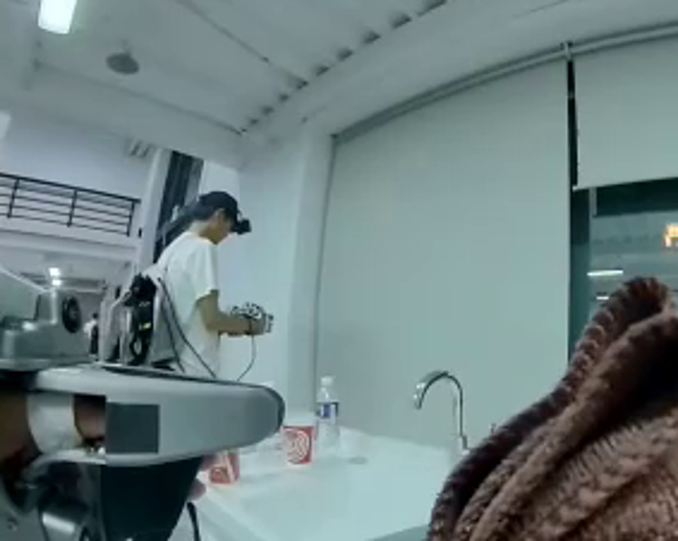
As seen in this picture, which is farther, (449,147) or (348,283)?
(348,283)

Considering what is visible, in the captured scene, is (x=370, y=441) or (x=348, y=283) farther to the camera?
(x=348, y=283)

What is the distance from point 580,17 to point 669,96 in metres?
0.559

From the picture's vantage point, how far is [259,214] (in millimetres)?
3069

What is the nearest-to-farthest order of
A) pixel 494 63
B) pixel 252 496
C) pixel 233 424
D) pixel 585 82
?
1. pixel 233 424
2. pixel 252 496
3. pixel 585 82
4. pixel 494 63

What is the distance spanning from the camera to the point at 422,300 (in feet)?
6.019

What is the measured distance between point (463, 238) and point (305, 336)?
129.1cm

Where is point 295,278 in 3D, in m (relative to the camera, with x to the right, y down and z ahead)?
(-0.281, 0.053, 2.538)

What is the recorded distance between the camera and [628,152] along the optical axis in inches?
44.63

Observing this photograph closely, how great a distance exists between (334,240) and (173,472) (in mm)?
2389

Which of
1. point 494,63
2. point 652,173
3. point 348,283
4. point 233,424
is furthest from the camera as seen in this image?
point 348,283

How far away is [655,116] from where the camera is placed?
1.067 metres

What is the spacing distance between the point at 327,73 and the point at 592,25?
68.50 inches

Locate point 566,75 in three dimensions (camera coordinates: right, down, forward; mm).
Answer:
(963, -993, 1437)

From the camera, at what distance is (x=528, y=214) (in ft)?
4.754

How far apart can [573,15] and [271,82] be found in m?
2.086

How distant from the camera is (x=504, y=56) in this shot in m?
1.681

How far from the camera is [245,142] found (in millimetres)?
3543

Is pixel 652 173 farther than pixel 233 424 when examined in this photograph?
Yes

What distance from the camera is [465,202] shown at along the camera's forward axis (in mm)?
1737

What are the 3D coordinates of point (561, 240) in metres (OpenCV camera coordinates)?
(0.877, -0.158, 1.297)

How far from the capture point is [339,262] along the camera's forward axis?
2.458 meters

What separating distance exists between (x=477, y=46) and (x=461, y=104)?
1.048 ft
